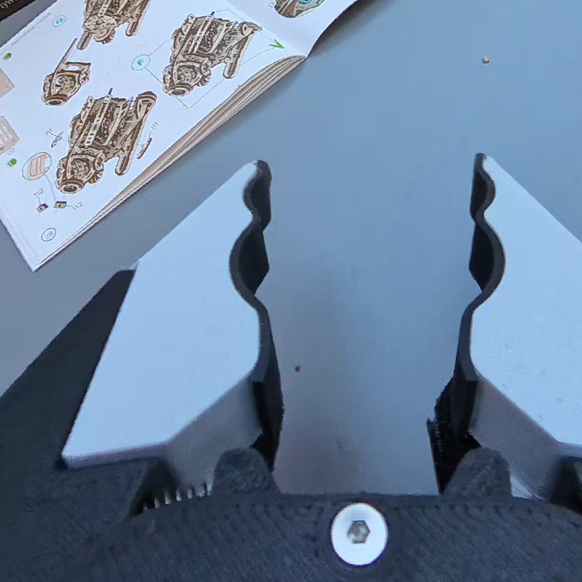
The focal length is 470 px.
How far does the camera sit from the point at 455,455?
150 millimetres

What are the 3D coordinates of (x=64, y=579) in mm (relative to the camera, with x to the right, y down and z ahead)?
(-21, 27, 58)

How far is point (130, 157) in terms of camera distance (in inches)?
8.80

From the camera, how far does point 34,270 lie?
22.1 cm

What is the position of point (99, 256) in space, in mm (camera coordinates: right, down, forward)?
(-77, -18, 215)

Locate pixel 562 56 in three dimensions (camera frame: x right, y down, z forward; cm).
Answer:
(12.2, -10.6, 18.1)

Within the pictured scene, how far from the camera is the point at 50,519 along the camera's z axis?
6.7 cm

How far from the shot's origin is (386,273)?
0.574 feet

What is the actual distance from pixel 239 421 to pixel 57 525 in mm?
23

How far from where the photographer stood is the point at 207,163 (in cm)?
21.7

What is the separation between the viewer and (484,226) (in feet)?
0.315

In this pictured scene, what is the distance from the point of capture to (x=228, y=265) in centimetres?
9.6

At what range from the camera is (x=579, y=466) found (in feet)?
0.196
